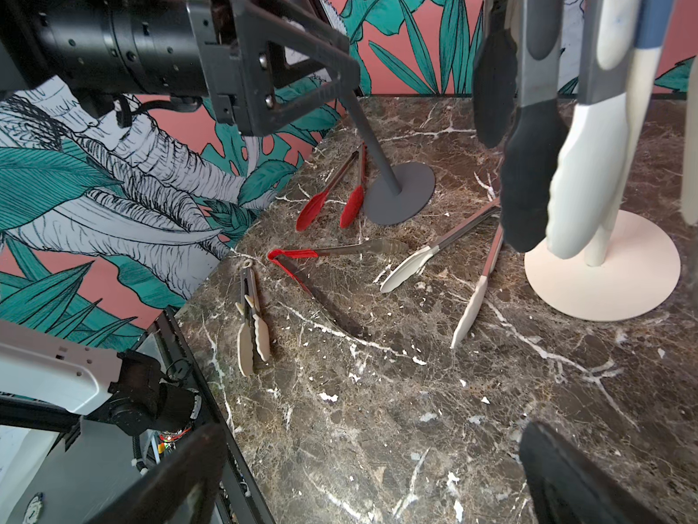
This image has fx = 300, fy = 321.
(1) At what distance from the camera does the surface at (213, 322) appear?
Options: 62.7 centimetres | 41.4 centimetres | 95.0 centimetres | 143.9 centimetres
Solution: 62.7 centimetres
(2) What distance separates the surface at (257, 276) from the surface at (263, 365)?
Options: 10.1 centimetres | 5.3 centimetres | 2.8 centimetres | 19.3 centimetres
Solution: 19.3 centimetres
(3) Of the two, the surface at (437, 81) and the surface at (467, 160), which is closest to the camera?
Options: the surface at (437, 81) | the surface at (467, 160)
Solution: the surface at (467, 160)
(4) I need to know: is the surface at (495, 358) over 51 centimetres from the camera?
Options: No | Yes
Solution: No
